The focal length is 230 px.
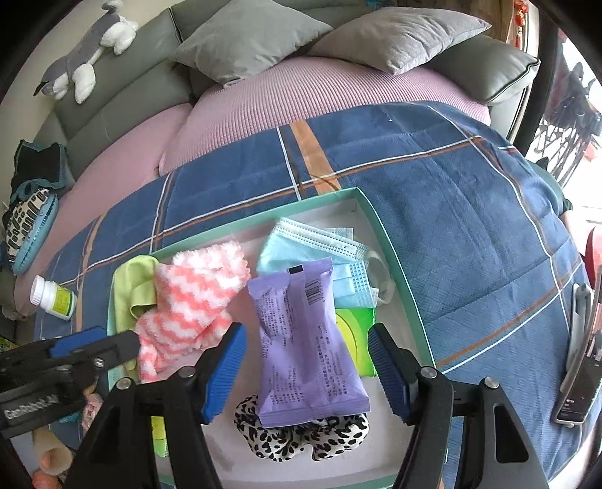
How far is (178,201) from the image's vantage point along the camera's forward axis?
0.278 metres

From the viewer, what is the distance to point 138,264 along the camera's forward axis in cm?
18.7

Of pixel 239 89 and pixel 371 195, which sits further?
pixel 239 89

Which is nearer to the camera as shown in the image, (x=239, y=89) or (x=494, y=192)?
(x=494, y=192)

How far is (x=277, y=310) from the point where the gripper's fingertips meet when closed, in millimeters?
29

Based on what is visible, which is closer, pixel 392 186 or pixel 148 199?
pixel 392 186

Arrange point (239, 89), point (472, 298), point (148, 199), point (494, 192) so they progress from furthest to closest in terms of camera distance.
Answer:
point (239, 89) → point (148, 199) → point (494, 192) → point (472, 298)

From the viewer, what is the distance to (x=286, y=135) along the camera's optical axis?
0.978ft

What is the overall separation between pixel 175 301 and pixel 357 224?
0.538 ft

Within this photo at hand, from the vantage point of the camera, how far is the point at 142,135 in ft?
1.715

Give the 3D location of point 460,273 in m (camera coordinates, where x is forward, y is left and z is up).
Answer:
(0.160, -0.128, -0.007)

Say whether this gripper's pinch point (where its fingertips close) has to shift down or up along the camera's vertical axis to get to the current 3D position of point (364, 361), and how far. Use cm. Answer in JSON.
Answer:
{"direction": "down", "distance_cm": 2.5}

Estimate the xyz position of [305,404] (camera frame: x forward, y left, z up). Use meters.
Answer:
(0.111, 0.000, -0.077)

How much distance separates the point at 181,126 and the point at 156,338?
68.1 centimetres

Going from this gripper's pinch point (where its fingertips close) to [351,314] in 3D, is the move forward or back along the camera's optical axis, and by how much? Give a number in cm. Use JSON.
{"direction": "forward", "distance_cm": 2.0}

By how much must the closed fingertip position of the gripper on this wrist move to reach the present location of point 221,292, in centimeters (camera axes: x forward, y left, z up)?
(3.2, 6.3, 1.6)

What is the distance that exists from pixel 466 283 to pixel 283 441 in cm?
18.2

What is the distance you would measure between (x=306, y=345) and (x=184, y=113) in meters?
0.851

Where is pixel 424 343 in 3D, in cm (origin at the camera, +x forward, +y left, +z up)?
(13.0, -7.8, -5.1)

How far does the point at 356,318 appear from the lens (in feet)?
0.485

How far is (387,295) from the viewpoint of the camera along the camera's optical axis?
15.9 cm

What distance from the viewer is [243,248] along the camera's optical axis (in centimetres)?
21.2

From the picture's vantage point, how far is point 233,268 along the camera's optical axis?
0.618 feet

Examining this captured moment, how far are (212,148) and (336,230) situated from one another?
0.308 metres

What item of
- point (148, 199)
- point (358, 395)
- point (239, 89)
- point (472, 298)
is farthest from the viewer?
point (239, 89)

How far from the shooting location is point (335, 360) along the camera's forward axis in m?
0.113

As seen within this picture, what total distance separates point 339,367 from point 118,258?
0.337 m
